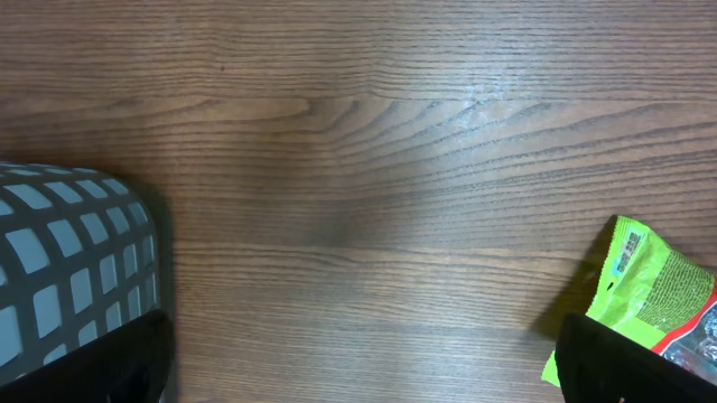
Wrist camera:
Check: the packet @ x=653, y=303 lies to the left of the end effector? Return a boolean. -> False
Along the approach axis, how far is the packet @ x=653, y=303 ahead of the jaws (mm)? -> 143
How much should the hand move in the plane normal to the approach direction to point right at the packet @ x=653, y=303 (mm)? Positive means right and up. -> [225, -118]
